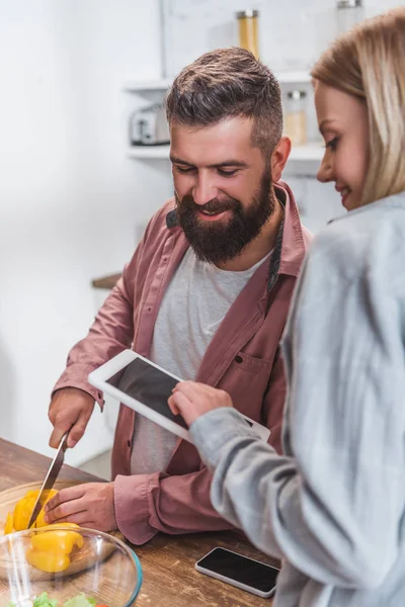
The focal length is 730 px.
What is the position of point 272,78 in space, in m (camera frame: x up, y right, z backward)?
(0.44, 0.14, -1.43)

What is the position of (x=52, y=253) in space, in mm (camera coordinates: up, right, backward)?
(197, -592, -2877)

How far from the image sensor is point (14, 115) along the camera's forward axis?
2.65m

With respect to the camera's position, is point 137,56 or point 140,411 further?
point 137,56

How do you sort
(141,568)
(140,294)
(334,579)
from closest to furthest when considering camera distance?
(334,579)
(141,568)
(140,294)

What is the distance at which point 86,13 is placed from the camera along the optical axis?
9.45ft

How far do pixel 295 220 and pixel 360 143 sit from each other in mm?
691

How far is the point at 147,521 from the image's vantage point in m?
1.27

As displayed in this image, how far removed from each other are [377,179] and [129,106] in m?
2.62

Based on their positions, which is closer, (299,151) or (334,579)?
(334,579)

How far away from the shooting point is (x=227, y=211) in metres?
1.38

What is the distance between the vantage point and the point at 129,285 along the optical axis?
1765mm

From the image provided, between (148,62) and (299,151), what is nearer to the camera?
(299,151)

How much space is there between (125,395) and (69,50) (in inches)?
81.6

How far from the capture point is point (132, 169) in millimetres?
3225

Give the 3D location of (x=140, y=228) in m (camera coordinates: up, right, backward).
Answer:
(0.34, -0.28, -3.30)

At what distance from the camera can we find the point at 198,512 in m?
1.25

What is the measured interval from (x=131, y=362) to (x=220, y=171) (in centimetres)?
39

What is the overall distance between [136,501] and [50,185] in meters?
1.81

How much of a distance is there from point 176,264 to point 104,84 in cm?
168

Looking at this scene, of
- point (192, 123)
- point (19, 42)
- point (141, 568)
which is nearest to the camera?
point (141, 568)

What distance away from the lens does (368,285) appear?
2.12 ft

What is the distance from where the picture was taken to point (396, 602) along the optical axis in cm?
71
